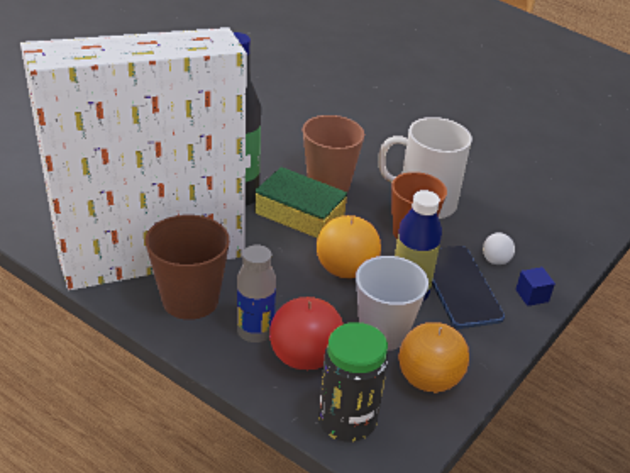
dist the mug at (434, 160) to the box at (138, 143):
39 cm
dist the sponge at (298, 202) to the bottle at (256, 294):
23 cm
depth gap the mug at (434, 160) vs the box at (138, 143):
18 cm
real distance the surface at (258, 202) to the surface at (249, 131):
10 cm
the bottle at (256, 294) z distance from camera:
94 cm
viewer distance to the sponge at (298, 202):
114 cm
nearer item, the surface at (249, 131) vs the surface at (336, 392):
the surface at (336, 392)
the surface at (390, 428) distance from lens:
90 cm
